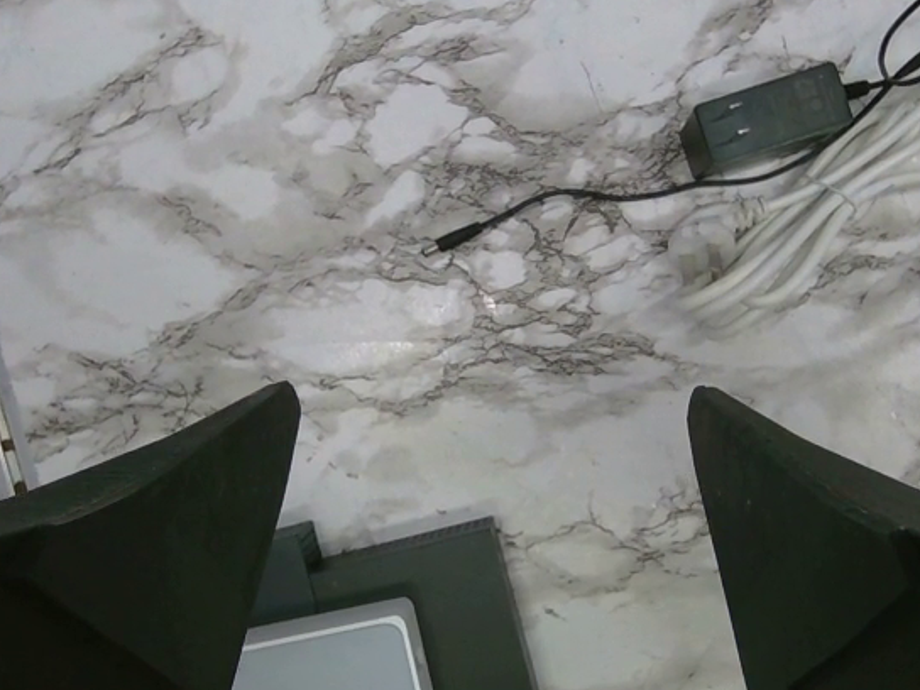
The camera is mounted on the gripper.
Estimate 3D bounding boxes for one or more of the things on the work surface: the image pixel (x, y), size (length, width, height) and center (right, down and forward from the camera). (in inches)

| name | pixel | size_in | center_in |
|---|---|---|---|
| black power adapter | [790, 114] | [3.1, 1.5, 1.9] | [6.1, -4.4, 12.9] |

